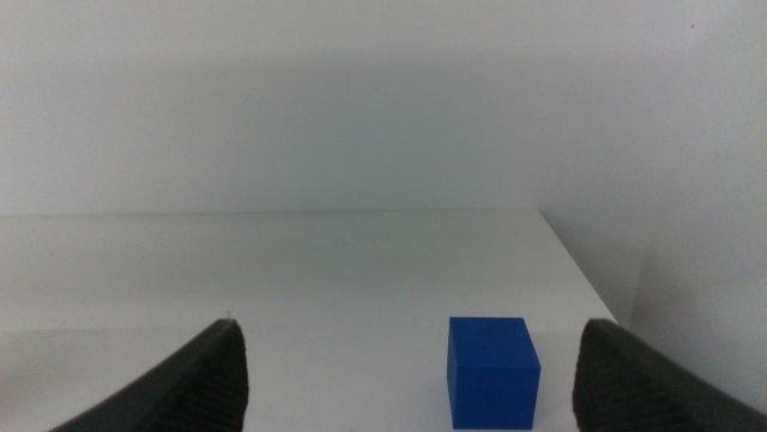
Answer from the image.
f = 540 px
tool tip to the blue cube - 20.9 cm.
